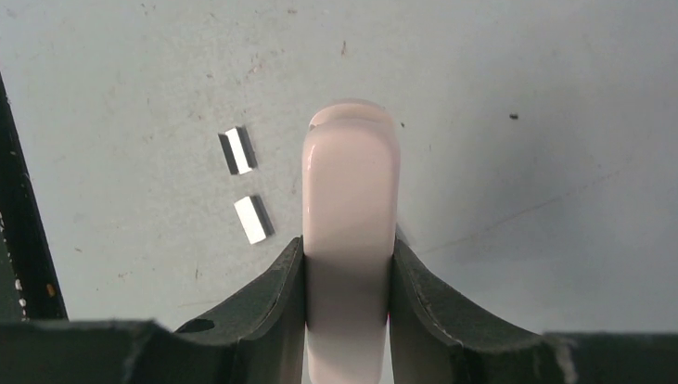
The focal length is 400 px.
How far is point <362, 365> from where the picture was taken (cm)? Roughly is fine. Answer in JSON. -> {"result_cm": 14}
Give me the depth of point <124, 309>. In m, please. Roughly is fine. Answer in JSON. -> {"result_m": 0.27}
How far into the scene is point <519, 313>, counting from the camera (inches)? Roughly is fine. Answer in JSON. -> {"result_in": 8}
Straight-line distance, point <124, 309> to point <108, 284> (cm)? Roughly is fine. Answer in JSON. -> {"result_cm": 2}
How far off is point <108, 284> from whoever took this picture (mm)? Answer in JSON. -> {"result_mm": 276}
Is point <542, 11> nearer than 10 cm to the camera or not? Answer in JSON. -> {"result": false}
